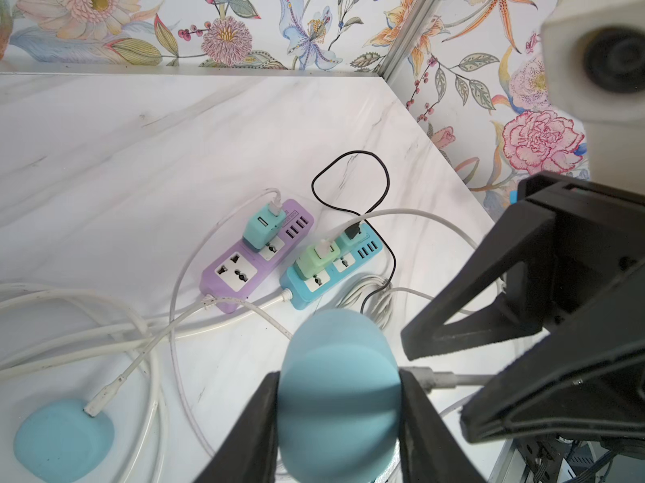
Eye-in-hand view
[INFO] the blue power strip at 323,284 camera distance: 34.3 cm.
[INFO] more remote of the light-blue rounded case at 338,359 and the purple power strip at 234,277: The purple power strip.
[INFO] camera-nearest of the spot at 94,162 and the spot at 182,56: The spot at 94,162.
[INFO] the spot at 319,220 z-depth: 42.4 cm.
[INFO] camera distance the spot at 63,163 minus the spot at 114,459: 8.9 cm.
